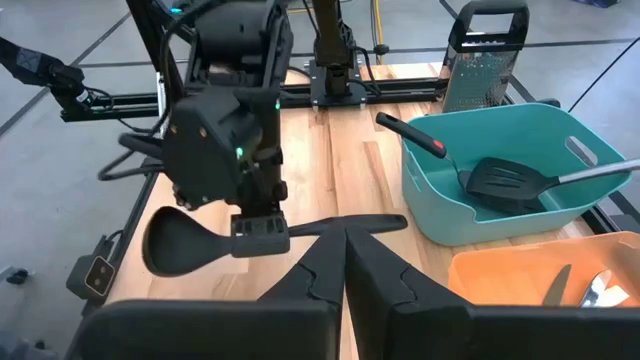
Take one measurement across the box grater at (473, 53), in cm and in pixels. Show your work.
Real size ≈ 12.1 cm
Edge pixels: (448, 47), (514, 64)
Apparent size = √((514 - 448)² + (64 - 47)²) = 68 px
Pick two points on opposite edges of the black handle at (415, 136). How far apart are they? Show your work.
Real size ≈ 12.0 cm
Edge pixels: (377, 114), (446, 153)
Apparent size = √((446 - 377)² + (153 - 114)²) = 79 px
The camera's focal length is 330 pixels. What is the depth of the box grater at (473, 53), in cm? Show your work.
Depth = focal length · real size / apparent size = 330 · 12.1 / 68 = 58.7 cm
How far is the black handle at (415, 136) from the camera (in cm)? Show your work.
Depth = focal length · real size / apparent size = 330 · 12.0 / 79 = 50.1 cm
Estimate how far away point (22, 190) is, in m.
1.836
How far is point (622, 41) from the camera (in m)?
2.802
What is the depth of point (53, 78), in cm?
66.4
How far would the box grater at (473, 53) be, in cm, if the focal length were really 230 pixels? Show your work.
Depth = focal length · real size / apparent size = 230 · 12.1 / 68 = 40.9 cm
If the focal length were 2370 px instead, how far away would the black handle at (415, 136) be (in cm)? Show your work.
Depth = focal length · real size / apparent size = 2370 · 12.0 / 79 = 360.0 cm
